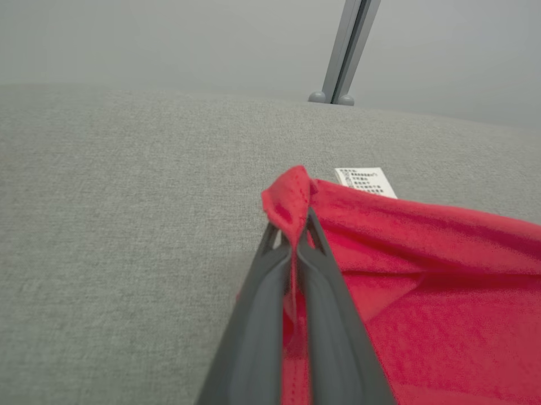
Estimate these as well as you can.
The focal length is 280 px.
For this image, determine the depth of point 506,177. (Unit: cm) Answer in JSON.
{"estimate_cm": 25.6}
For this image, determine the depth of point 87,269. (Unit: cm) Answer in JSON.
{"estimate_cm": 16.5}
For this image, determine the depth of the white care label @ 366,181. (Unit: cm) Answer in JSON.
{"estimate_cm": 22.9}
For this image, determine the depth of point 473,70. (Unit: cm) Answer in JSON.
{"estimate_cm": 57.0}
